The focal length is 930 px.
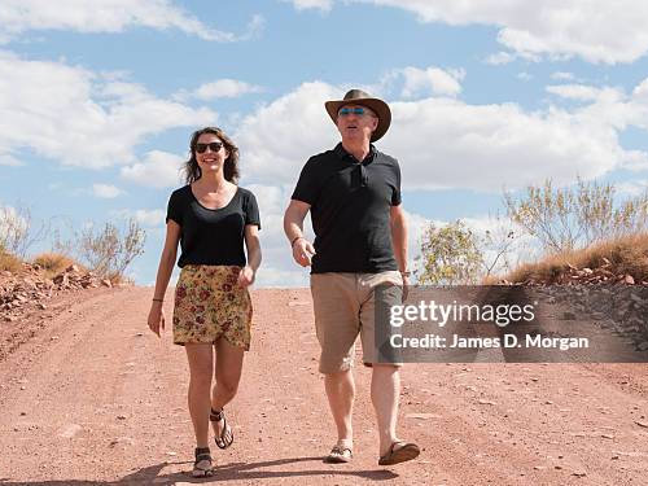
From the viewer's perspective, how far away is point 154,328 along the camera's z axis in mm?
6117

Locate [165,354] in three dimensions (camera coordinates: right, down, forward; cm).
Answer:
(-181, 127, 1058)

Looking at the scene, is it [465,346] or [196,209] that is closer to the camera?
[196,209]

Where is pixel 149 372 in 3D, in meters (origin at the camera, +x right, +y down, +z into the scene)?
(-1.82, 1.35, 9.71)

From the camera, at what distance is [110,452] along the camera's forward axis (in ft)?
22.4

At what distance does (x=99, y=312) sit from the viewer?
13.5 meters

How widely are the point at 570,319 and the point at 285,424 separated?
578cm

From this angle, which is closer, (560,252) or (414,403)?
(414,403)

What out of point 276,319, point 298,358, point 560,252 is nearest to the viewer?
point 298,358

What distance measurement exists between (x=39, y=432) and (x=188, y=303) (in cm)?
257

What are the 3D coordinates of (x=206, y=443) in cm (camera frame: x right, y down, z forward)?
(-74, 127, 591)

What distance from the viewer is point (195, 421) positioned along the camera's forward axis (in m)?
5.91

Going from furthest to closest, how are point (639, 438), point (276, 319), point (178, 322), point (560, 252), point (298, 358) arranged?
point (560, 252) > point (276, 319) > point (298, 358) > point (639, 438) > point (178, 322)

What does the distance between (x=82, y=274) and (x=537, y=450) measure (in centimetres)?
1264

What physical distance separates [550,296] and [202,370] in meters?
8.49

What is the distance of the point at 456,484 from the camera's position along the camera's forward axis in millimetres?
5891

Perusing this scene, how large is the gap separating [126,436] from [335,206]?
2.78 m

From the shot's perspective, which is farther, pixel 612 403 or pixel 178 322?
pixel 612 403

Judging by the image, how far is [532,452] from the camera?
673 cm

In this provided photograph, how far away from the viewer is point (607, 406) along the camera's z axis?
839 centimetres

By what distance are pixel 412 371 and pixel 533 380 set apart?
127 centimetres

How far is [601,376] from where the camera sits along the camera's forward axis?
382 inches

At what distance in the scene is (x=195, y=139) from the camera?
6.15m
